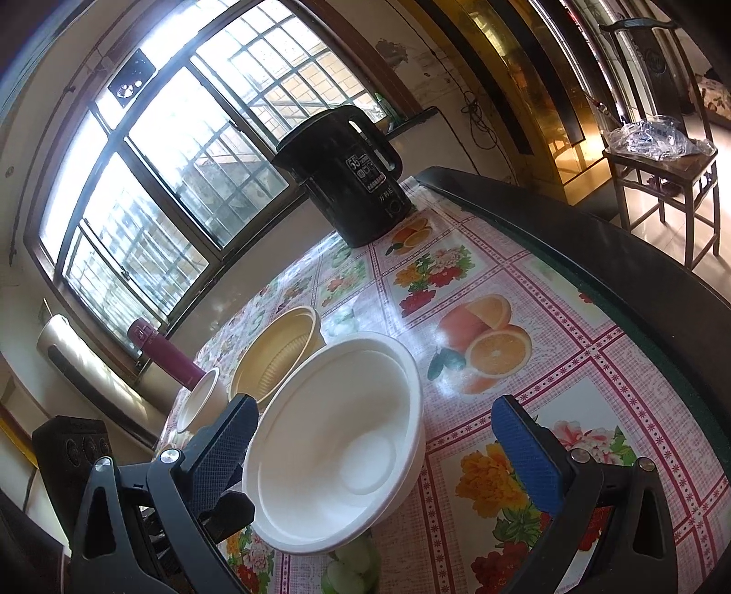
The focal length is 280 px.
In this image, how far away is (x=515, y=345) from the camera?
171 mm

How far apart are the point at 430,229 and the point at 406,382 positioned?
282mm

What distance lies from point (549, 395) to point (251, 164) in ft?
5.402

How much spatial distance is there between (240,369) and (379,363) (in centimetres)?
22.8

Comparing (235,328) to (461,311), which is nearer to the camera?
(461,311)

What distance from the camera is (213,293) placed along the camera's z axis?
138.8cm

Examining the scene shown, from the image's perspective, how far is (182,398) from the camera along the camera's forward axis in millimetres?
603

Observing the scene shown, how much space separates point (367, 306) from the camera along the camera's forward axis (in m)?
0.334

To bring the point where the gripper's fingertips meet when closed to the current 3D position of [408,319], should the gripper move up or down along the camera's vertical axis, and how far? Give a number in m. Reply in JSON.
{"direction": "up", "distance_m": 0.032}

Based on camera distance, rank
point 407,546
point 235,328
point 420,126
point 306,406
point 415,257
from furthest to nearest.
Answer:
1. point 420,126
2. point 235,328
3. point 415,257
4. point 306,406
5. point 407,546

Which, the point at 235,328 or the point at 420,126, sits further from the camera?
the point at 420,126

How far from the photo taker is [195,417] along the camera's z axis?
12.73 inches

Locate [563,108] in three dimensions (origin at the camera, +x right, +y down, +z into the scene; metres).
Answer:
(0.833, -0.901, 0.762)

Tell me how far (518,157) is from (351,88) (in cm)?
95.3

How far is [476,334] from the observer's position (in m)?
0.201

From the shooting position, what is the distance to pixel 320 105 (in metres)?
1.188

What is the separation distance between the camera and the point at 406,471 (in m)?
0.101

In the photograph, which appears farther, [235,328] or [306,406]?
[235,328]

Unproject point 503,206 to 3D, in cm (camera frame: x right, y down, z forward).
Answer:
(15.3, -12.7, 28.7)

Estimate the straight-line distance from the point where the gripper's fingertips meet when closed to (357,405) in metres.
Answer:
0.086

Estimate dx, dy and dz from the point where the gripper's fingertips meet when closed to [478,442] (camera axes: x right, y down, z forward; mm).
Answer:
(59, 37, 12)

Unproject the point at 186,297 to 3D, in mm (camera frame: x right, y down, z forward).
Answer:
(-1171, -110, 1487)

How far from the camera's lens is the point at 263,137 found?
1.135 m

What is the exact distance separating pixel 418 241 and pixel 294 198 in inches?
44.85

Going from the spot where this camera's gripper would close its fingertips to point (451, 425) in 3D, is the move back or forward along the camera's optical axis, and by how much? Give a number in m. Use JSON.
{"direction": "forward", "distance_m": 0.032}

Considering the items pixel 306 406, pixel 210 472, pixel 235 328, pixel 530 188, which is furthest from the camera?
pixel 530 188

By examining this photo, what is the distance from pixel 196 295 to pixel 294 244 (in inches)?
29.16
